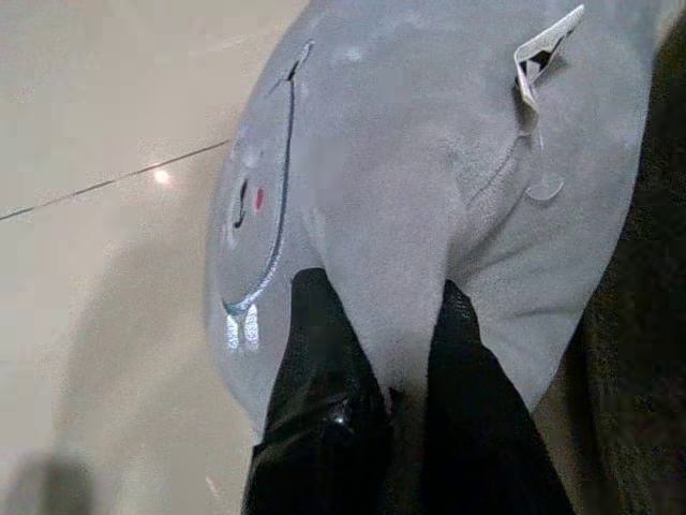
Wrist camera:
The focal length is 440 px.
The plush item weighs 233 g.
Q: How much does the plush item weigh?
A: 233 g
Q: camera to point x=416, y=239 distance pls
Answer in a sentence.
A: The distance from the camera to point x=416, y=239 comes out to 7.1 cm.
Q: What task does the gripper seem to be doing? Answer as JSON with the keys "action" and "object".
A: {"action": "grasping", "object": "soft grey plush item"}
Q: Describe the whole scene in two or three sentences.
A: Two black gripper fingers are pinching a soft, rounded grey plush item that has a stitched face and a small white tag. It is over a shiny, light-coloured tiled floor with a dark seam line. A dark surface runs along the right side of the view.
Q: Which one is closer to the lens, point x=89, y=342 or point x=344, y=177, in this image? Answer in a sentence.
A: Looking at point x=89, y=342 and point x=344, y=177, what sits nearer the lens is point x=344, y=177.
Q: I need the depth offset of point x=576, y=264 relative to point x=348, y=296, please. Answer in a sentence.
A: Compared with point x=348, y=296, point x=576, y=264 is farther from the lens by 4.8 cm.
Q: Is the separation between the small white tag at pixel x=546, y=49 and the camera under 5 cm?
A: no
